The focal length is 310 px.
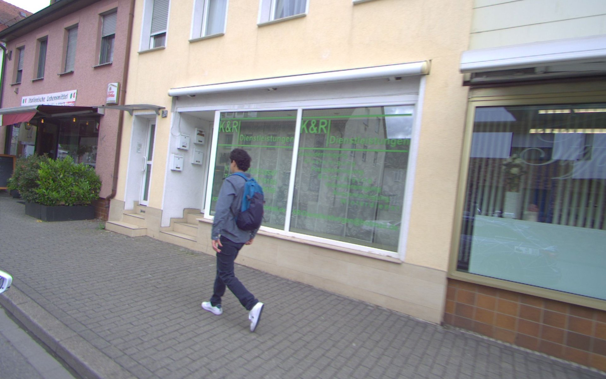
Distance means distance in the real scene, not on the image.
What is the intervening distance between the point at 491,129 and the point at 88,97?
375 inches

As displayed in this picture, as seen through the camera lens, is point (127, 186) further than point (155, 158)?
Yes

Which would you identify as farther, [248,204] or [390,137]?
[390,137]

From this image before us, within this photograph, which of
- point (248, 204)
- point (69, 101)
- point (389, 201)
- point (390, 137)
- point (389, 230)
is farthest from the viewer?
point (69, 101)

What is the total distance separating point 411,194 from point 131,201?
20.7ft

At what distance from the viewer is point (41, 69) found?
34.6 ft

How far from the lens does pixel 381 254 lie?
4140 millimetres

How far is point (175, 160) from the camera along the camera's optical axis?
6426 millimetres

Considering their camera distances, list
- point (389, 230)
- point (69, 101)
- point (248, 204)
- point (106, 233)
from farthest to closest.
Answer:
point (69, 101) → point (106, 233) → point (389, 230) → point (248, 204)

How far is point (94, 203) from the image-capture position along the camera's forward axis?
8.12 metres

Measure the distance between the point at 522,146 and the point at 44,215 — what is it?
10647 mm

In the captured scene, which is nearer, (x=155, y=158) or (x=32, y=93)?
(x=155, y=158)

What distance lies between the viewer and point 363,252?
14.0ft

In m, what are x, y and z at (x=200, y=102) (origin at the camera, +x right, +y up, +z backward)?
(-2.04, 1.80, -6.11)

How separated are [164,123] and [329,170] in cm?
366

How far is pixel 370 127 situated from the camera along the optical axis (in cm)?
521

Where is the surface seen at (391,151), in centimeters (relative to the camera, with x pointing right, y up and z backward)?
(116, 59, -413)

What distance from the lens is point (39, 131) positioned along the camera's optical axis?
12132mm

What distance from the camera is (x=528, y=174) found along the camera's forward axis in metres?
3.46

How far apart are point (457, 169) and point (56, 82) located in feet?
37.7

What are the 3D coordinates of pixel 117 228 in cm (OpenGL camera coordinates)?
(-400, -63, -666)

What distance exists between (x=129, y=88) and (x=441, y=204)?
718 centimetres

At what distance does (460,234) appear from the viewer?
363 cm
